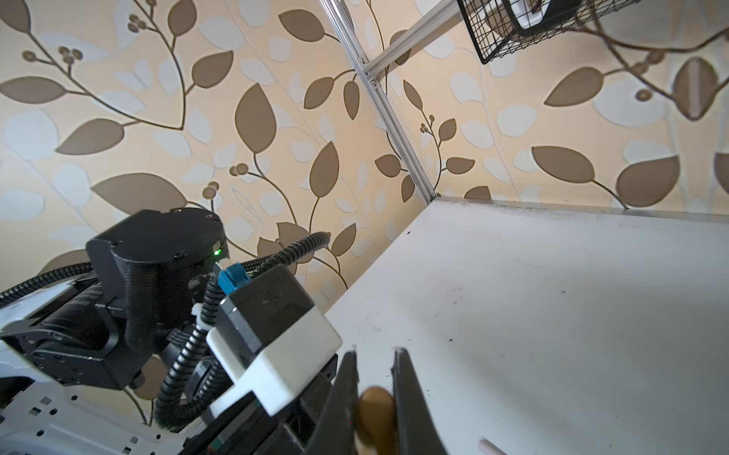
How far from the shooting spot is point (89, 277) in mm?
223

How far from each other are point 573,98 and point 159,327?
587 millimetres

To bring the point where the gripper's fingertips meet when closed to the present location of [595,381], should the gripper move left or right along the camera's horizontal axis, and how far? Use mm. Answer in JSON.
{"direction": "right", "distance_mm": 260}

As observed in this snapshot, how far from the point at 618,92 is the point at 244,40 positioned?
0.744 m

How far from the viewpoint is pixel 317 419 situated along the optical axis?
69 mm

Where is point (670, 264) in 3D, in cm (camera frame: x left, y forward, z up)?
(-40.2, 34.6, -5.5)

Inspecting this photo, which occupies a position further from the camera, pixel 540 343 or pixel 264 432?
pixel 540 343

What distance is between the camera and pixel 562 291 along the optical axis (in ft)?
1.303

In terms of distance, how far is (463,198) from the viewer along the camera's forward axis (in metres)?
0.783

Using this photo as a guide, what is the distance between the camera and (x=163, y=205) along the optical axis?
1.875 feet

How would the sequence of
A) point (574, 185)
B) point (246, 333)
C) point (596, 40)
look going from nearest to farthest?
point (246, 333) < point (596, 40) < point (574, 185)

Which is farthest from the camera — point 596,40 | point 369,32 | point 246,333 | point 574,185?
point 369,32

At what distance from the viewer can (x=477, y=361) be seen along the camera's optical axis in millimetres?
389

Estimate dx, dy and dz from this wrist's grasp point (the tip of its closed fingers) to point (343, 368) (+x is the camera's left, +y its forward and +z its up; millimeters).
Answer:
(9, -12, 6)

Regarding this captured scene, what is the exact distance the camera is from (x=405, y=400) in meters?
0.069

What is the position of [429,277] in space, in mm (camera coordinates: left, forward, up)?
(-128, 584, -121)

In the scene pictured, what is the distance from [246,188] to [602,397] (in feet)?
2.403

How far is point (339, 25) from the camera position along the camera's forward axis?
0.691 m

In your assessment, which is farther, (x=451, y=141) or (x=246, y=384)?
(x=451, y=141)

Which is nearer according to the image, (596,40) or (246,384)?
(246,384)

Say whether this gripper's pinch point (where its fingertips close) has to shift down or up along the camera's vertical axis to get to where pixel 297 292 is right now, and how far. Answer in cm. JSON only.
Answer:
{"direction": "up", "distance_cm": 2.1}

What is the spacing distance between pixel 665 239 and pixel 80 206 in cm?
102.4

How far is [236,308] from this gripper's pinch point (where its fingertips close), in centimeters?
5.6

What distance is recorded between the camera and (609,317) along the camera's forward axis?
0.338 metres

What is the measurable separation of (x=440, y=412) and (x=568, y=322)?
0.217 m

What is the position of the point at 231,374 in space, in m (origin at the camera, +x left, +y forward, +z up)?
(0.061, 0.110, -0.062)

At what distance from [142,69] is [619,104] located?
0.871 m
